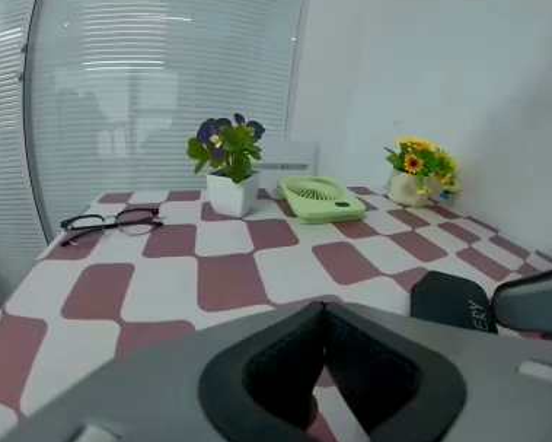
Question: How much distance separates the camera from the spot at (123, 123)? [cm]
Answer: The spot at (123, 123) sits about 68.9 centimeters away.

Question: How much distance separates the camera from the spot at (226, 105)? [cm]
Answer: The spot at (226, 105) sits about 74.9 centimeters away.

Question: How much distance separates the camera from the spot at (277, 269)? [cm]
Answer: The spot at (277, 269) sits about 24.4 centimeters away.

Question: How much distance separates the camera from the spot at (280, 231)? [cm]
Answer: The spot at (280, 231) sits about 32.2 centimeters away.

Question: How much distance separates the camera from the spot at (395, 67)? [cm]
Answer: The spot at (395, 67) sits about 57.1 centimeters away.

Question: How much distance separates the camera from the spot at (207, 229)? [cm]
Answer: The spot at (207, 229) sits about 31.4 centimeters away.

